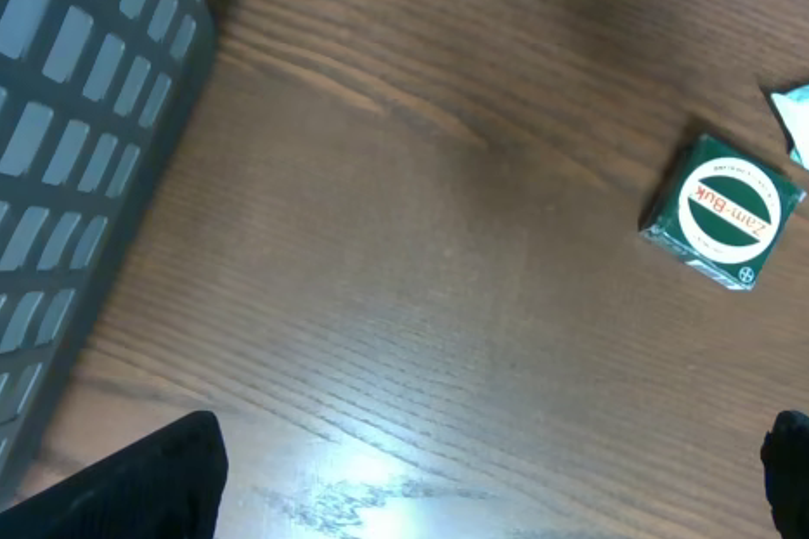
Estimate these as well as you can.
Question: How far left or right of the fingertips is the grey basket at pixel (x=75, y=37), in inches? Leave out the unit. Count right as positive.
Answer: -5.7

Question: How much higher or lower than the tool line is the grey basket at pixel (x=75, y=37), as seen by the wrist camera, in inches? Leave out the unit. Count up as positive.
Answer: +2.0

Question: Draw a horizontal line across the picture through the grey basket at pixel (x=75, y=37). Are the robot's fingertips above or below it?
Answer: below

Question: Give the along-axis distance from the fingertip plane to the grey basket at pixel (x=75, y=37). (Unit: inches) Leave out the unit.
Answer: 5.4

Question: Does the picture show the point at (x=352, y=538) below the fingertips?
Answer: yes

